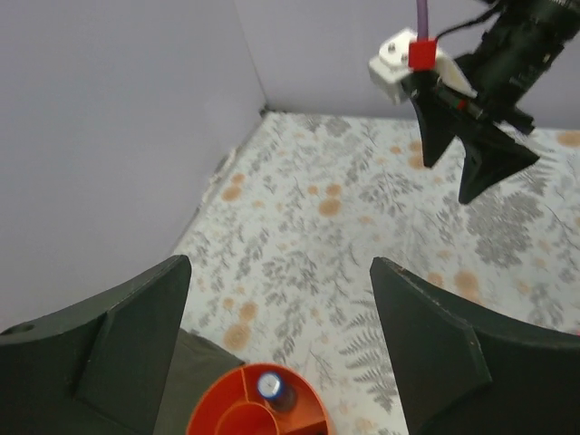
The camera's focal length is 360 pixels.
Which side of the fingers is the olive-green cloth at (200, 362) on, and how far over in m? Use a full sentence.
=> Lining my fingers up with the olive-green cloth takes a sideways move of 0.105 m to the left.
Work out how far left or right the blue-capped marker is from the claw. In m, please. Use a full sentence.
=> For the fingers to line up with the blue-capped marker, the hand should shift 0.007 m to the left.
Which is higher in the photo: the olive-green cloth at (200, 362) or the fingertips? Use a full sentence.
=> In the photo, the fingertips appear higher than the olive-green cloth at (200, 362).
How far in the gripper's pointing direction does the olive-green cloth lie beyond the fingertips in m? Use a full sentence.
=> The approach depth from the fingertips to the olive-green cloth is about 0.069 m.
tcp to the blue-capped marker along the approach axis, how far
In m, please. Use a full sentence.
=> The along-axis distance from the fingertips to the blue-capped marker works out to 0.018 m.
